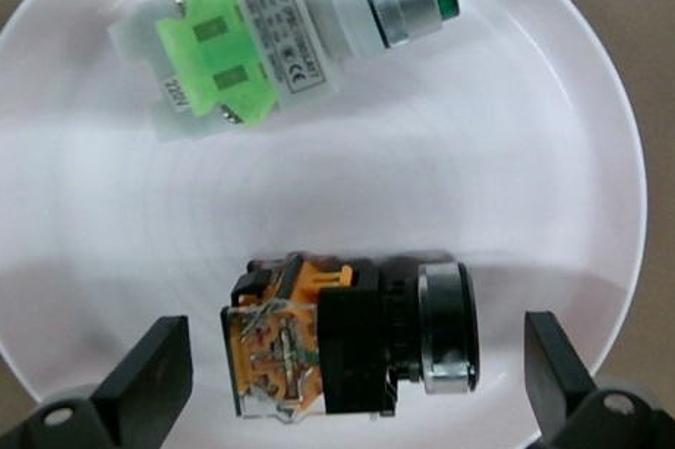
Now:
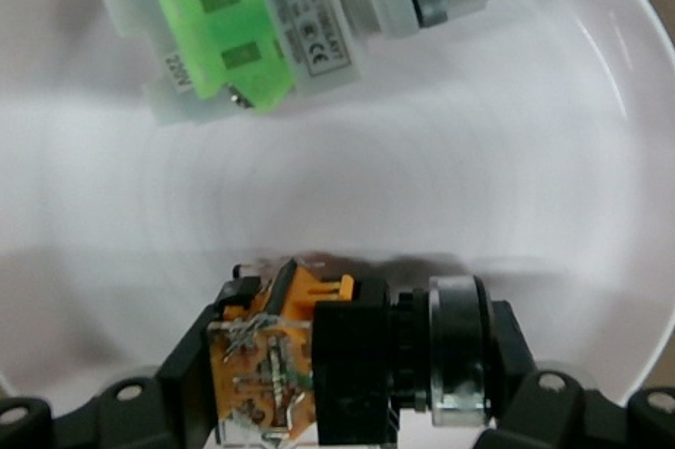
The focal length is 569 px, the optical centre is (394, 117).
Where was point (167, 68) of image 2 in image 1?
[166, 90]
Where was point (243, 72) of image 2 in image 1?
[233, 92]
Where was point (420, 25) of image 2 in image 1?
[386, 45]
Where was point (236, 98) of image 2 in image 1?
[227, 115]
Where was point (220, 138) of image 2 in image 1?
[215, 152]
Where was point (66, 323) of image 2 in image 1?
[80, 327]
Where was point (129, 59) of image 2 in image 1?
[132, 84]
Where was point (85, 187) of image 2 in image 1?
[95, 201]
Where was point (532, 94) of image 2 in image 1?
[492, 102]
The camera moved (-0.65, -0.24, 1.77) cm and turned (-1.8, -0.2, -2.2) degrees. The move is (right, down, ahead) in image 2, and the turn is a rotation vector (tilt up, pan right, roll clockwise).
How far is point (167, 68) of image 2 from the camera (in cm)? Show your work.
Same point in image 1: (166, 90)
Lens distortion: small
Without the rotation = (166, 90) rotated by (1.8, 0.2, 2.2) degrees = (169, 63)
Parallax in y = 63 - 68 = -5 px, too small to triangulate
Depth ≈ 12.2 cm
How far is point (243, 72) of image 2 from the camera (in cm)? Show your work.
Same point in image 1: (233, 92)
Lens distortion: small
Without the rotation = (233, 92) rotated by (1.8, 0.2, 2.2) degrees = (236, 68)
Parallax in x = 236 - 243 = -7 px, too small to triangulate
Depth ≈ 11.5 cm
